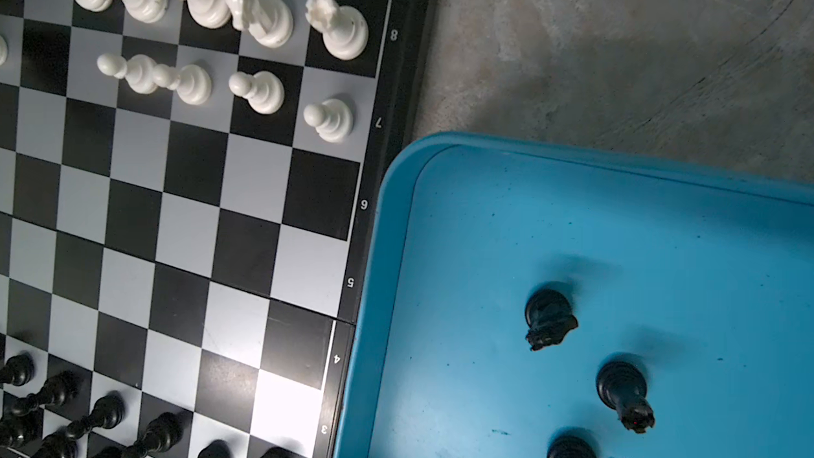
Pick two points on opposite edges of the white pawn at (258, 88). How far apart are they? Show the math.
Actual size ≈ 2.1 cm
Opposite edges: (238, 72), (280, 105)
Apparent size = √((280 - 238)² + (105 - 72)²) = 53 px
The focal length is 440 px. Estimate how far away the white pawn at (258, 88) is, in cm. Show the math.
Depth = focal length · actual size / apparent size = 440 · 2.1 / 53 = 17.4 cm
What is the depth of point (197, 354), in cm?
21.1
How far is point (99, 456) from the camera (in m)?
0.228
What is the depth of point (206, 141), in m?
0.198
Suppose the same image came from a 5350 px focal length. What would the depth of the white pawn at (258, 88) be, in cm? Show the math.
Depth = focal length · actual size / apparent size = 5350 · 2.1 / 53 = 212.0 cm
